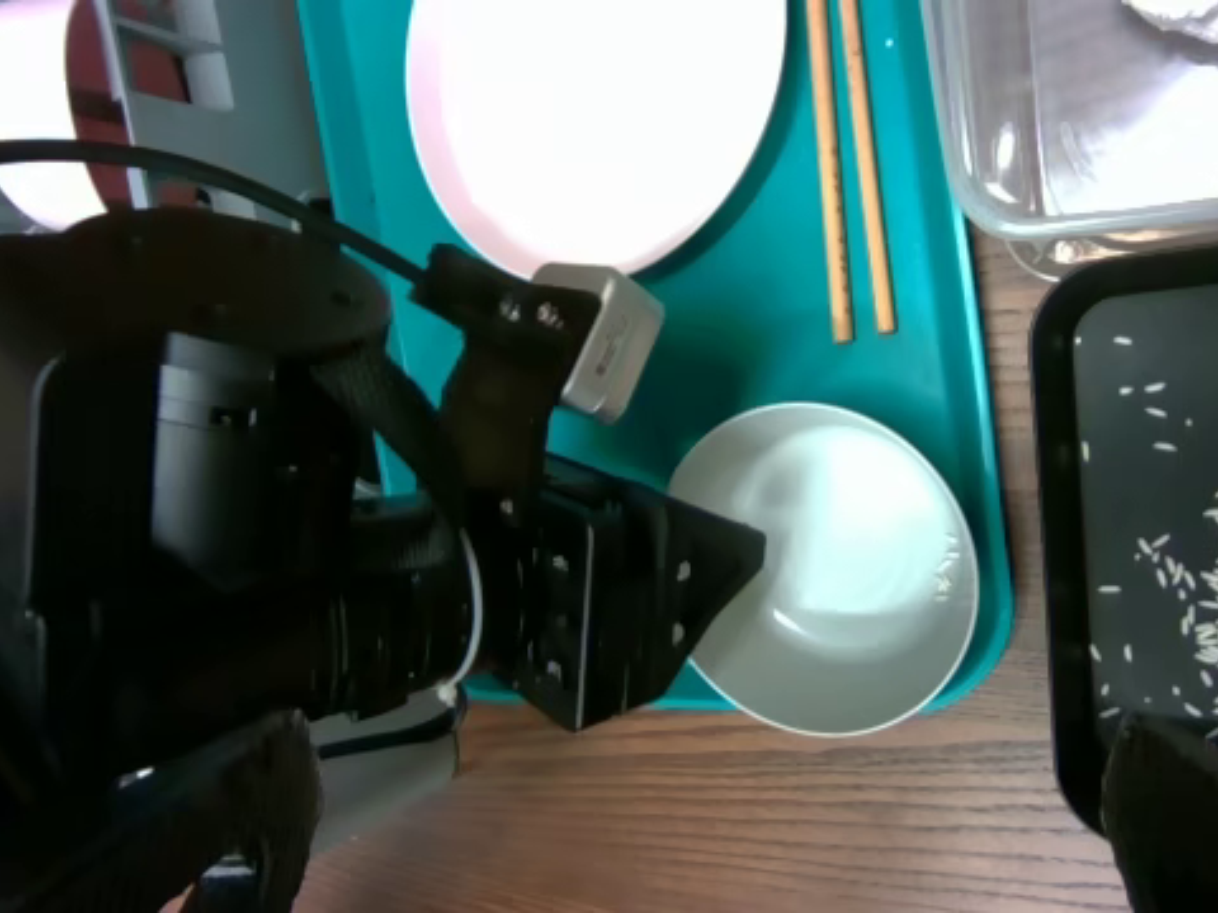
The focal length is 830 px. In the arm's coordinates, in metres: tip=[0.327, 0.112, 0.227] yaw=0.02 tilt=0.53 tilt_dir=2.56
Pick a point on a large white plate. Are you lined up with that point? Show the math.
Large white plate: at (589, 105)
Spot straight below the gripper: (981, 473)
Offset right in the image ≈ -0.170 m
Offset up in the image ≈ 0.146 m
Image right, in the arm's axes = (cos(yaw), sin(yaw)) = (cos(0.02), sin(0.02)) = (1.000, 0.020)
Image up, in the arm's axes = (-sin(yaw), cos(yaw)) = (-0.020, 1.000)
Move = offset right × image right + offset up × image up = -0.170 × (1.000, 0.020) + 0.146 × (-0.020, 1.000) = (-0.173, 0.143) m
Goal = tip + move = (0.327, 0.112) + (-0.173, 0.143) = (0.154, 0.255) m
Length of the move = √((-0.173)² + 0.143²) = 0.224 m
Lined up (within 0.02 m)? 0.224 ≥ 0.02, so no
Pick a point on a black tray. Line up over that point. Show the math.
Black tray: at (1204, 303)
Spot straight below the gripper: (981, 473)
Offset right in the image ≈ 0.065 m
Offset up in the image ≈ 0.059 m
Image right, in the arm's axes = (cos(yaw), sin(yaw)) = (cos(0.02), sin(0.02)) = (1.000, 0.020)
Image up, in the arm's axes = (-sin(yaw), cos(yaw)) = (-0.020, 1.000)
Move = offset right × image right + offset up × image up = 0.065 × (1.000, 0.020) + 0.059 × (-0.020, 1.000) = (0.064, 0.060) m
Goal = tip + move = (0.327, 0.112) + (0.064, 0.060) = (0.391, 0.172) m
Length of the move = √(0.064² + 0.060²) = 0.088 m
Lined up to begin with (within 0.02 m)? 0.088 ≥ 0.02, so no
